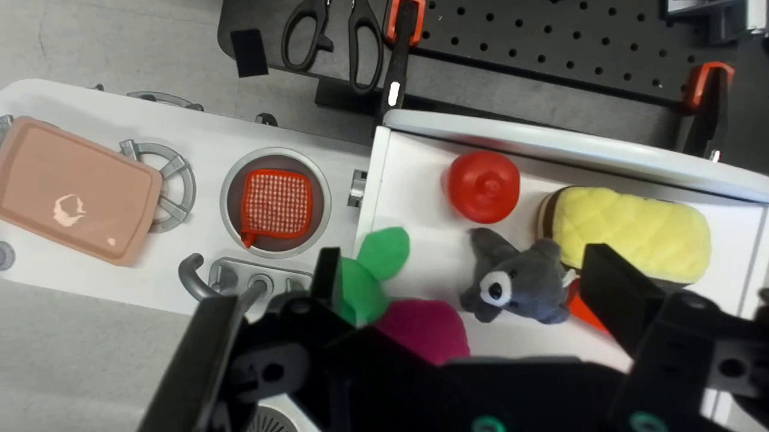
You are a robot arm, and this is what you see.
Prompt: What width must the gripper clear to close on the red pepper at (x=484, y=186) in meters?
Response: The red pepper at (x=484, y=186) is approximately 0.038m in width.

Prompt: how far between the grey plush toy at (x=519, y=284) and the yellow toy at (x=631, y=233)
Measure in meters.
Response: The straight-line distance between the grey plush toy at (x=519, y=284) and the yellow toy at (x=631, y=233) is 0.063m.

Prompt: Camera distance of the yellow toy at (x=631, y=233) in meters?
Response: The camera sees the yellow toy at (x=631, y=233) at a depth of 0.227m.

